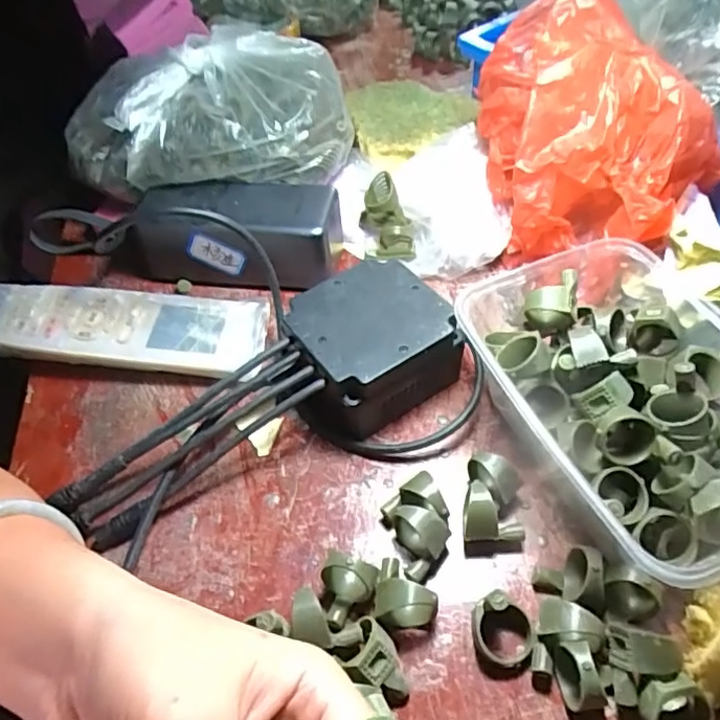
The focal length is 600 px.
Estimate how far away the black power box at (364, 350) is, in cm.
33.7
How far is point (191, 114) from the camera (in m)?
0.374
